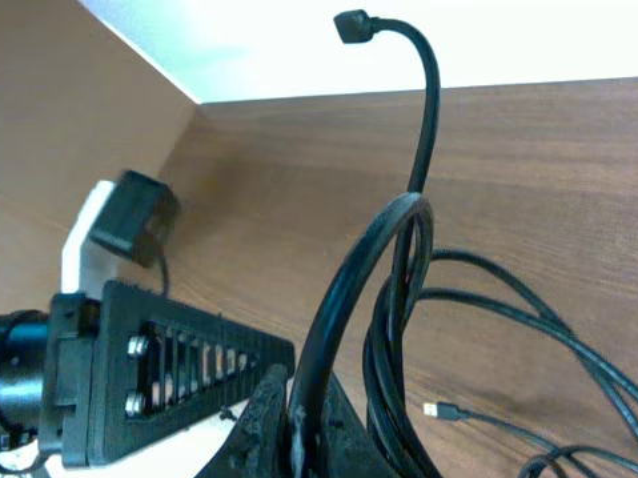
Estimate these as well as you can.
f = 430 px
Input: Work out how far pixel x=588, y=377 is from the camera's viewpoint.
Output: It's roughly 0.379m from the lens.
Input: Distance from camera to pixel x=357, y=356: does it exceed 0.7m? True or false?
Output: False.
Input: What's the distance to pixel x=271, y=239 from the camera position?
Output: I'd estimate 0.686m.
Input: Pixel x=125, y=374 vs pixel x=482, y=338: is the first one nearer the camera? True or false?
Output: True.
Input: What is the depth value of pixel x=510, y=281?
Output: Looks like 0.444m.
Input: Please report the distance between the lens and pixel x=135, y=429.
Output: I'd estimate 0.151m.
